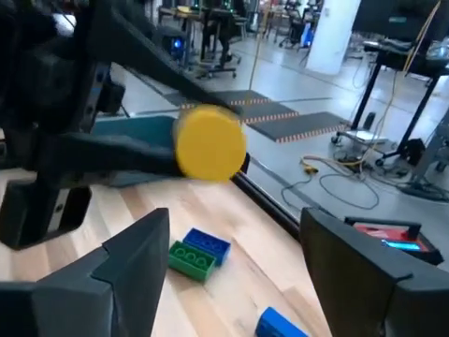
(1) Which side of the photo, top or bottom, should a crop start from so that the blue block at column 204, row 241 disappears before the yellow block at column 210, row 141?
Solution: Bottom
(2) If the green brick at column 192, row 261 is ranked as less distant from the camera than the yellow block at column 210, row 141, is that ranking correct or wrong?
Solution: Wrong
